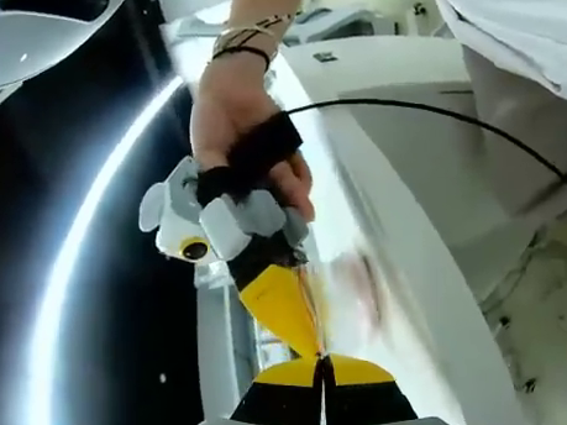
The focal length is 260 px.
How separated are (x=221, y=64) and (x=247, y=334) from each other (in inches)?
115.16

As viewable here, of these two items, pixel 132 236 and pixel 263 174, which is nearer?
pixel 263 174

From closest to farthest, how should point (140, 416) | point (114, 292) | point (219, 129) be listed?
point (219, 129) < point (140, 416) < point (114, 292)

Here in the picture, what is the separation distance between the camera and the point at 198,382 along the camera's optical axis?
8.862 ft

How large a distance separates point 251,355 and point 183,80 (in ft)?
16.256

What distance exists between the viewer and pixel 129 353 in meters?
2.063

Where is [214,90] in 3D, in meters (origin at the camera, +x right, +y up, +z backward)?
(-0.054, 0.092, -0.178)

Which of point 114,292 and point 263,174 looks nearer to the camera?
point 263,174

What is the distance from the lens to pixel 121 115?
3.027 m

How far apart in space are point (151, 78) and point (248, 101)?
16.146 feet

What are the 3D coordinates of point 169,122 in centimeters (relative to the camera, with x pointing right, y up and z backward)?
(-213.1, 168.4, -435.1)

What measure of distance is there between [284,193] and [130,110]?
13.493ft

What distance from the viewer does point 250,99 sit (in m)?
0.178

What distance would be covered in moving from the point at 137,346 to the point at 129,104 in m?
3.252

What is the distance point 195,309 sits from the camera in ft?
11.042

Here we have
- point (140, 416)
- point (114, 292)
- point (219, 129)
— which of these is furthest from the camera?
point (114, 292)

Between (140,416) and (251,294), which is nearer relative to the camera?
(251,294)

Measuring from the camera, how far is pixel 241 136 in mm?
182

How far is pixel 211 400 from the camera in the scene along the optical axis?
2.437 metres

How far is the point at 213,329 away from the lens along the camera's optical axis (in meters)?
3.055

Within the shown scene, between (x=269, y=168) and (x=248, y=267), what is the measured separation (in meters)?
0.078

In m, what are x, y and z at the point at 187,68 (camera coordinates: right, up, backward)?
(-1.962, 2.837, -4.349)

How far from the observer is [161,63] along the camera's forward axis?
4085 mm
